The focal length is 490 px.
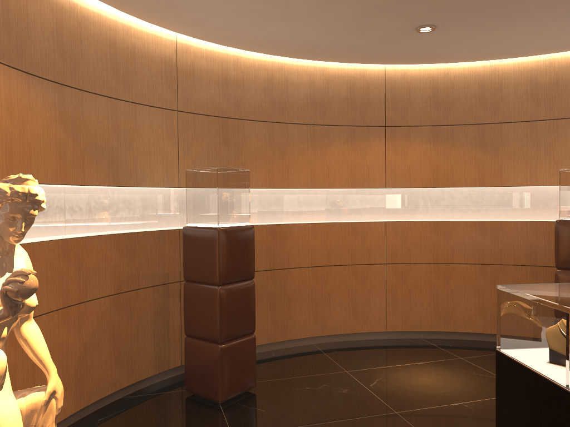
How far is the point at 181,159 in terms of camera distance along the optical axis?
4.83 m

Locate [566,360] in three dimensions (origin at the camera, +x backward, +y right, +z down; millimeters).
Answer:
(-2238, 1278, 665)

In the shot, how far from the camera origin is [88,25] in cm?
392

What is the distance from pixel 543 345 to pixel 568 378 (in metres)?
0.20

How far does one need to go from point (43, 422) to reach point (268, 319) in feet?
11.6

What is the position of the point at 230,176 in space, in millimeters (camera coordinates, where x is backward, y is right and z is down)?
(-4212, -468, -316)

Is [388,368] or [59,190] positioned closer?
[59,190]

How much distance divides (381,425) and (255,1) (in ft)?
11.3

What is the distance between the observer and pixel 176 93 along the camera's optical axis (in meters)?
4.78

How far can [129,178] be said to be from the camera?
433 cm

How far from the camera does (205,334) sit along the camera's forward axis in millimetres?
4189

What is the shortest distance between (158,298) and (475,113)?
13.6 ft

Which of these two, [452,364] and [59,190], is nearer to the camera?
[59,190]

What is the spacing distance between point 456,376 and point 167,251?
3024 mm

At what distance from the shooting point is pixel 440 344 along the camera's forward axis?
5.82 meters

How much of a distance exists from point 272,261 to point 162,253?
4.52ft

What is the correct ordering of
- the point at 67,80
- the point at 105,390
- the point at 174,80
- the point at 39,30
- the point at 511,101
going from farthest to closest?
the point at 511,101
the point at 174,80
the point at 105,390
the point at 67,80
the point at 39,30

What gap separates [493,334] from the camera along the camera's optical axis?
591 cm

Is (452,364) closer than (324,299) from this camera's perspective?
Yes

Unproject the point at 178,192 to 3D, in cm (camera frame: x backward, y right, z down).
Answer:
(-482, -104, -20)

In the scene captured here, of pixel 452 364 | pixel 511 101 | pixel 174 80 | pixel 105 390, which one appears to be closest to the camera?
pixel 105 390

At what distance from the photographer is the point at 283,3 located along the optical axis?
3986mm

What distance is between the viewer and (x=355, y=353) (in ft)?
18.0
